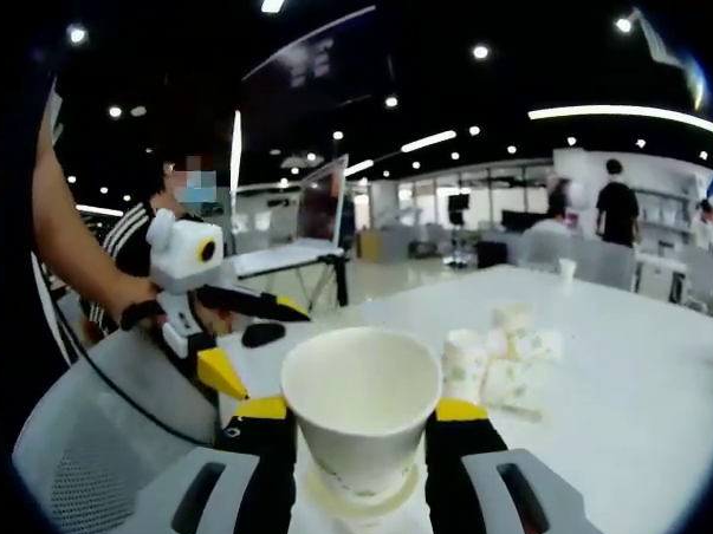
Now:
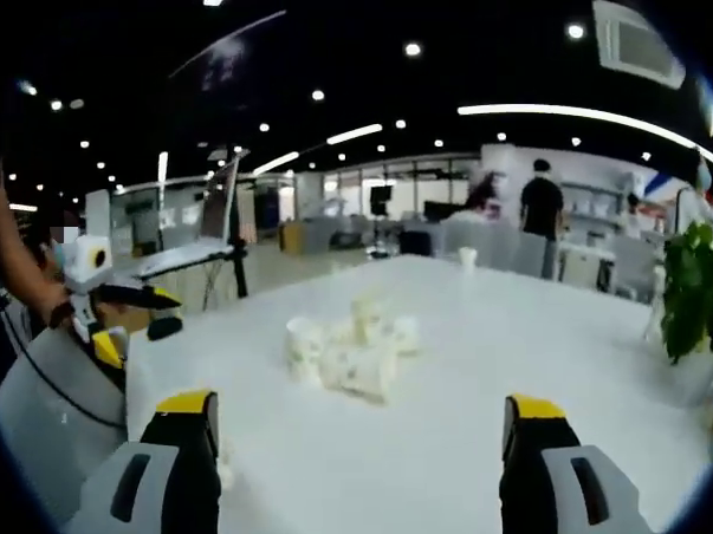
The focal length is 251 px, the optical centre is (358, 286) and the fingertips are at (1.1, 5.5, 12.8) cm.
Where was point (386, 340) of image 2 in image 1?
[536, 355]
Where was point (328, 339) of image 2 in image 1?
[488, 354]
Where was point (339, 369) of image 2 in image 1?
[505, 386]
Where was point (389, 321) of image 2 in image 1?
[536, 335]
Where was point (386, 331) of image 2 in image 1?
[534, 345]
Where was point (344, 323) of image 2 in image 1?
[494, 336]
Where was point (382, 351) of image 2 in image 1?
[537, 366]
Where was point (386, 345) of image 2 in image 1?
[538, 360]
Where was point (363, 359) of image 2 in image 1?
[528, 376]
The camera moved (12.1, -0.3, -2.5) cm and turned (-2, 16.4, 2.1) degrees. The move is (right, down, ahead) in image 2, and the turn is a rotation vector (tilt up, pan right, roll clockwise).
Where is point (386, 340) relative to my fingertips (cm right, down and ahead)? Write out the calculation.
Match in image 1: (536, 355)
Lens distortion: too large to triangulate
Depth by eye ~ 36.5 cm
Right of the camera ~ 4.1 cm
Down from the camera ~ 8.1 cm
Offset = (right, down, depth) - fingertips = (4.1, 8.1, 36.5) - (1.1, 5.5, 12.8) = (3.0, 2.6, 23.7) cm
Between the fingers? no
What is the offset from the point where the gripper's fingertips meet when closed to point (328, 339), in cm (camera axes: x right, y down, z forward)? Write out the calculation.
Match in image 1: (488, 354)
Lens distortion: too large to triangulate
Depth by eye ~ 33.8 cm
Right of the camera ~ -4.2 cm
Down from the camera ~ 7.4 cm
Offset = (right, down, depth) - fingertips = (-4.2, 7.4, 33.8) - (1.1, 5.5, 12.8) = (-5.3, 1.9, 21.0) cm
Between the fingers? no
